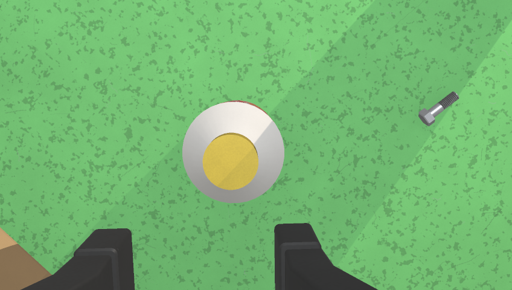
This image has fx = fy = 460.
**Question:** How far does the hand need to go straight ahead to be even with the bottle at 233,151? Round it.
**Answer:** It's 13 centimeters.

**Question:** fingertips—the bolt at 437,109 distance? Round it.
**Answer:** I'd put it at 30 centimeters.

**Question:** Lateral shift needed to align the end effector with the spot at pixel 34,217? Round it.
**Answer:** That's 16 centimeters to the left.

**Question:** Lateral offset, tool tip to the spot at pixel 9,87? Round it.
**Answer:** 17 centimeters to the left, approximately.

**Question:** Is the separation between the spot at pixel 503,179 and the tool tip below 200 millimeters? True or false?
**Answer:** False.

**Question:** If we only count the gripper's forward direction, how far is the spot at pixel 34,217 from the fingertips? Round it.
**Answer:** About 26 centimeters, forward only.

